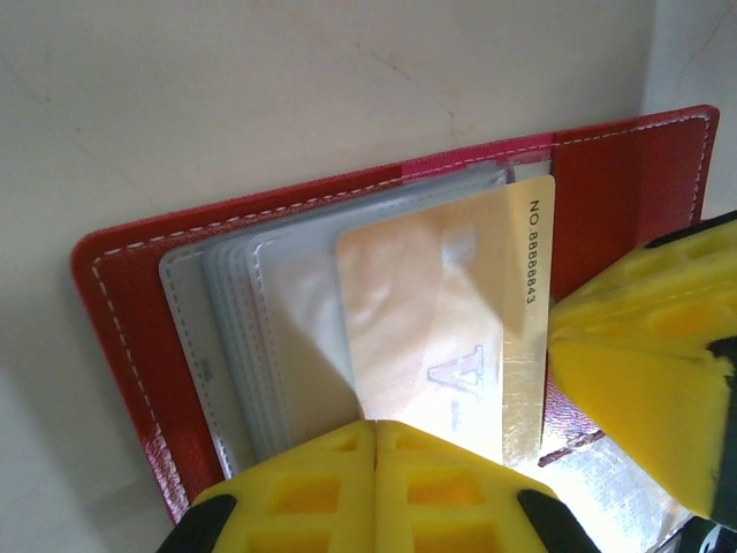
- The tan-gold credit card at (461, 300) to the surface at (628, 290), how far?
- ~0.046 metres
- Compare the depth of the surface at (698, 116) and the tan-gold credit card at (461, 300). Which is farther?
- Farther: the surface at (698, 116)
- Find the real distance, not the image one, between the surface at (149, 509) and the surface at (557, 145).
- It's about 0.118 metres.
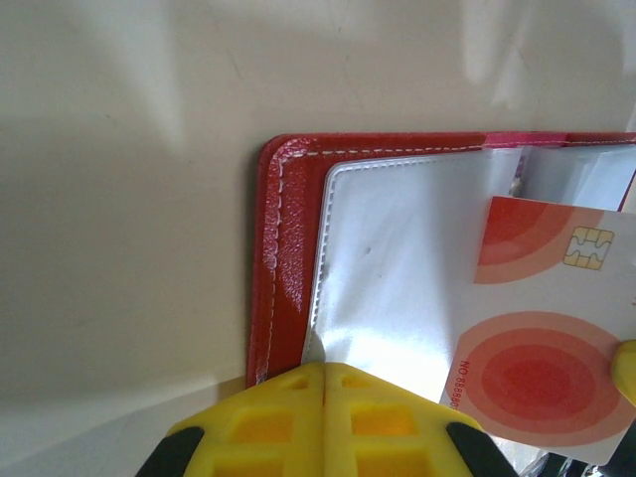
- The credit card at (537, 339) to the surface at (192, 385), how far?
- ~0.097 metres
- Compare the depth of the table at (120, 199) and the credit card at (537, 339). Which is farther?
- Farther: the credit card
- Find the real distance, not the image one, between the table at (120, 199) and the surface at (420, 323).
- It's about 0.084 metres.
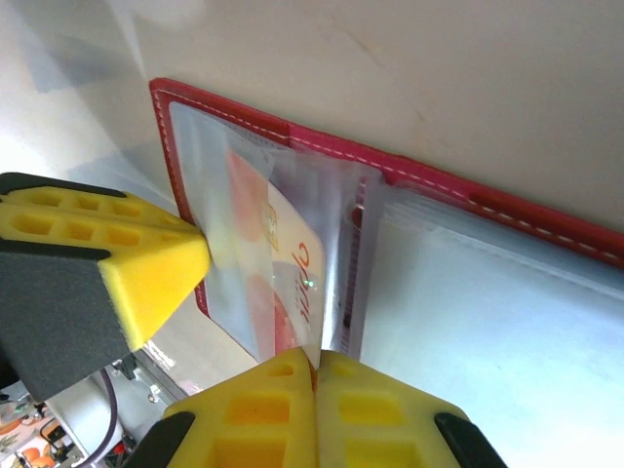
- The surface at (466, 184) to the credit card at (292, 263), how far?
- ~0.045 metres
- Compare the depth of the credit card at (292, 263) and the surface at (466, 184). Which is farther?
- Farther: the credit card at (292, 263)
- Find the real distance, not the image one, between the surface at (443, 351) and the surface at (18, 231).
- It's about 0.119 metres.
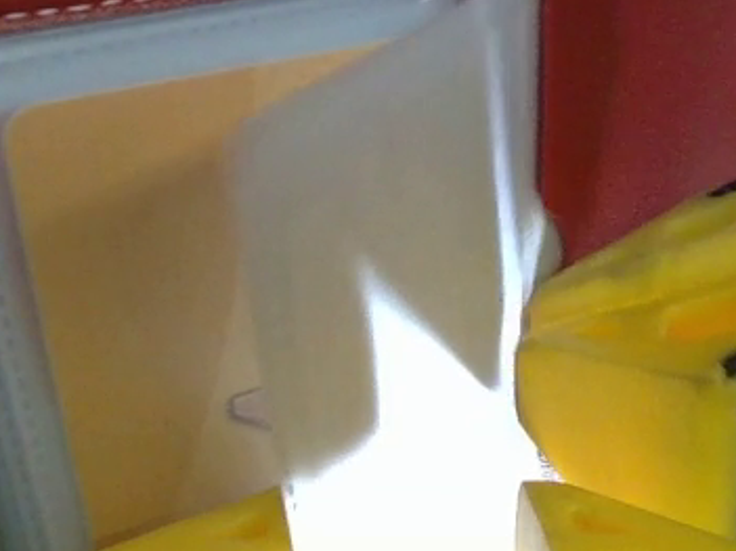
- The tan-gold card at (124, 283) to the surface at (164, 49), how far?
- ~0.024 metres
- Compare the depth of the surface at (51, 269) and the surface at (493, 124). Which is farther?
- Farther: the surface at (493, 124)
- Find the real distance, not the image one, between the surface at (89, 76) and the surface at (51, 269).
- It's about 0.019 metres.
